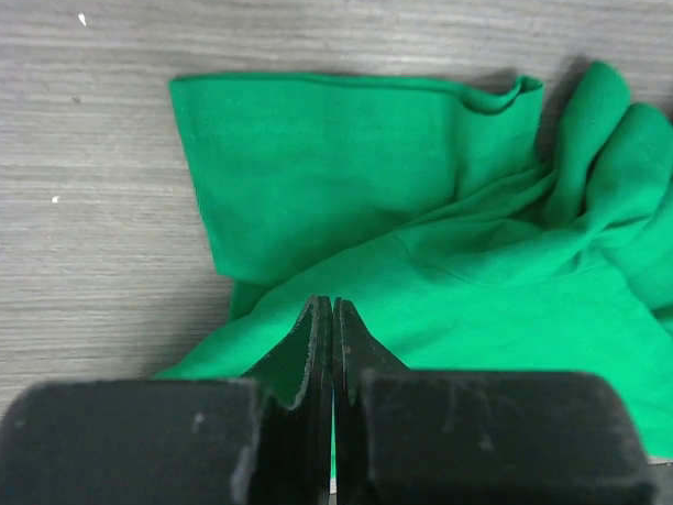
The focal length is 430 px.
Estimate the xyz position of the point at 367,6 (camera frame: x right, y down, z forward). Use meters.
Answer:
(0.012, -0.094, 0.163)

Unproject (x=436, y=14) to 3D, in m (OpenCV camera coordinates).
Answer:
(0.039, -0.093, 0.168)

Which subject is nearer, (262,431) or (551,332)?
(262,431)

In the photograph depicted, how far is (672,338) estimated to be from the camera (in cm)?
25.8

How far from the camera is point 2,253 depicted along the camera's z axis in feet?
0.620

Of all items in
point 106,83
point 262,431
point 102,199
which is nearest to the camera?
point 262,431

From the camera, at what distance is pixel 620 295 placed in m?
0.213

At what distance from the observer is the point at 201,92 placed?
166 millimetres

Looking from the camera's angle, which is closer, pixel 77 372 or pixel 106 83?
pixel 106 83

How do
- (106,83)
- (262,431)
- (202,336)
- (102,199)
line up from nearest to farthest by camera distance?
1. (262,431)
2. (106,83)
3. (102,199)
4. (202,336)

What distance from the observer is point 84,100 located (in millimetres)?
165

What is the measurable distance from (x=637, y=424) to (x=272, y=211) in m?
0.306

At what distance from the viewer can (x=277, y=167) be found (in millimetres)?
185

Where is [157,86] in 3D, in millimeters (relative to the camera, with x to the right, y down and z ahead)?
(-69, -64, 166)

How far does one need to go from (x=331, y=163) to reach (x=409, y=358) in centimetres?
10.0

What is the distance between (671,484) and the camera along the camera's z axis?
36.3 centimetres

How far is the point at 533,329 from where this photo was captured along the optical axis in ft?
0.728

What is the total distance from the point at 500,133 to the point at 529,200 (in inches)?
1.37

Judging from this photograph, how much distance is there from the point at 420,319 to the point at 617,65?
0.466 feet

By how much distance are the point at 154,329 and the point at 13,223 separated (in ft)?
0.252

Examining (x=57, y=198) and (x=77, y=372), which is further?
(x=77, y=372)

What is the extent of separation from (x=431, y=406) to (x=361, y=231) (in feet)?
0.560

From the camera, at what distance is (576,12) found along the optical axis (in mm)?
174
